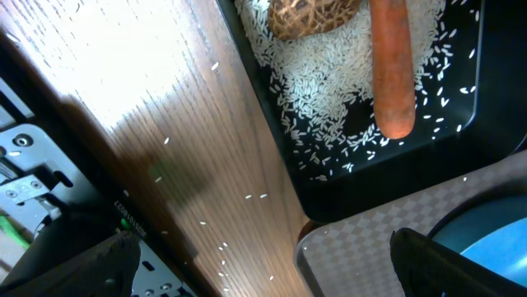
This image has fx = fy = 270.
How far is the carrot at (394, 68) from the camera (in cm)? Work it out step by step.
True span ≈ 2.5 cm
Edge pixels: (373, 69), (411, 68)
Span in pixels = √((411 − 373)² + (69 − 68)²) = 38 px
Distance from the camera = focal length × true span ÷ span in pixels = 270 × 2.5 ÷ 38 = 17.8 cm
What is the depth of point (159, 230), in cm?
26.3
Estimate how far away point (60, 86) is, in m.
0.183
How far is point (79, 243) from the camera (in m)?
0.187
